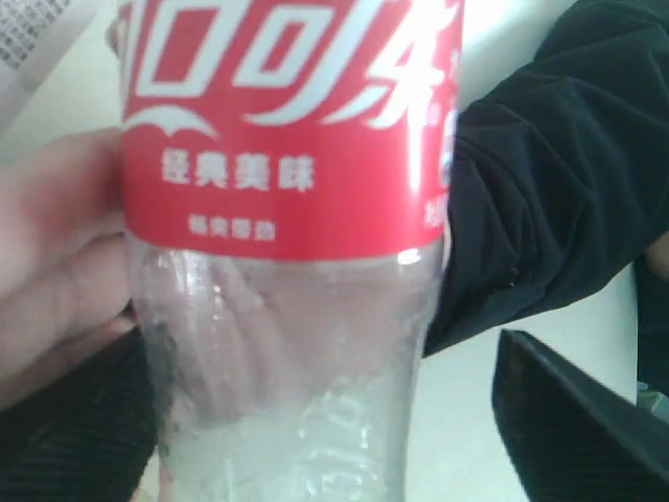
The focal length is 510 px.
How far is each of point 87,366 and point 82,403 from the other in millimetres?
13

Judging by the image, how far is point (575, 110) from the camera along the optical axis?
0.245 meters

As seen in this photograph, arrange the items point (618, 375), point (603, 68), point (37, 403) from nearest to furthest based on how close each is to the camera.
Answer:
point (37, 403) < point (603, 68) < point (618, 375)

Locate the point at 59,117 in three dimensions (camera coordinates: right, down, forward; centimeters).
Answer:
(-8.7, -3.5, 16.6)

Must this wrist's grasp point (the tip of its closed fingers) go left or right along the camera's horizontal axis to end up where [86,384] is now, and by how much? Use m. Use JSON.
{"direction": "left", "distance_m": 0.043}

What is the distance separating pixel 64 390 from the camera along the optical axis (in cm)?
8.5

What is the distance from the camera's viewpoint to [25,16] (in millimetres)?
105

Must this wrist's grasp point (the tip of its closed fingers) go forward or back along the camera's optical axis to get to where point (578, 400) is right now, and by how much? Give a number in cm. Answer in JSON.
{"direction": "back", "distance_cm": 3.3}

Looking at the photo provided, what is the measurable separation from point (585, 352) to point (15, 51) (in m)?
0.483

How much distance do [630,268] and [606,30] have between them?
28.6 centimetres

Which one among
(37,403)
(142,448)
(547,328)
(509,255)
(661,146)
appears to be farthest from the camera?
(547,328)

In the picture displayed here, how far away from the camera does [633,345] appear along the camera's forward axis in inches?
21.53

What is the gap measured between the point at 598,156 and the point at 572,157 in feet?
0.055

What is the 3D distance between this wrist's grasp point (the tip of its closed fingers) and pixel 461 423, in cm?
25.1

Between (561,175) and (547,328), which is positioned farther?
(547,328)

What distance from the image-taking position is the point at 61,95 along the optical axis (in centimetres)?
16.5

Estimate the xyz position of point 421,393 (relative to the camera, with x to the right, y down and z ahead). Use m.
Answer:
(0.053, 0.098, 0.305)

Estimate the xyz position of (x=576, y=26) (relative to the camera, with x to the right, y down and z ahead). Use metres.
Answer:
(0.162, -0.133, 0.345)

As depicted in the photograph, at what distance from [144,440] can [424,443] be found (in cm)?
24.2

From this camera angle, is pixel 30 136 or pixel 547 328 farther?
pixel 547 328

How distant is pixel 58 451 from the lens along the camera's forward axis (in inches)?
2.92

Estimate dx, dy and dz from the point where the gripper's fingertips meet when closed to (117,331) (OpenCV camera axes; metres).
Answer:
(-0.053, -0.007, 0.004)

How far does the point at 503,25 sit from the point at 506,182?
0.161 metres

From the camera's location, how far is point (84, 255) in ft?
0.362

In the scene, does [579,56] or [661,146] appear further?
[579,56]

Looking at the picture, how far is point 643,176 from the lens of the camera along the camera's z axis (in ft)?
0.826

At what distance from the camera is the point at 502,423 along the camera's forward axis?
11.6 cm
